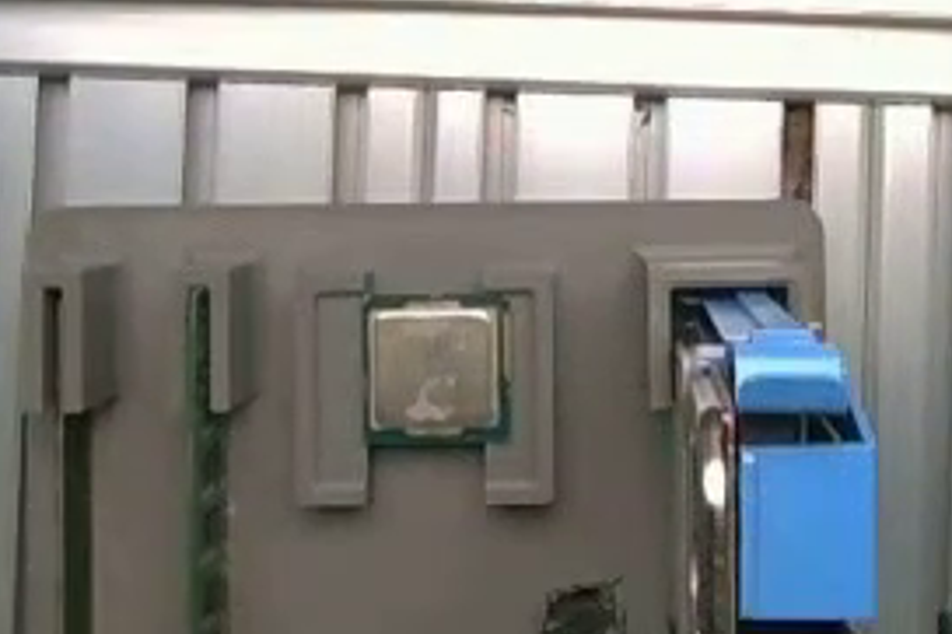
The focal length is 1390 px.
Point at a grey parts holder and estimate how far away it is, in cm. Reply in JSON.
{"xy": [278, 257], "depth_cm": 35.7}
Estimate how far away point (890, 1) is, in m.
0.371
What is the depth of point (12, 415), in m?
0.362
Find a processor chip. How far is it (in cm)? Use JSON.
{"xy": [435, 366], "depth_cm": 34.6}
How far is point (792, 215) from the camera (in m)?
0.363
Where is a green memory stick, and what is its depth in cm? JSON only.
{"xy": [204, 485], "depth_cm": 33.7}
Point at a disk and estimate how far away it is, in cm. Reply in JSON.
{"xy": [803, 492], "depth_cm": 20.9}
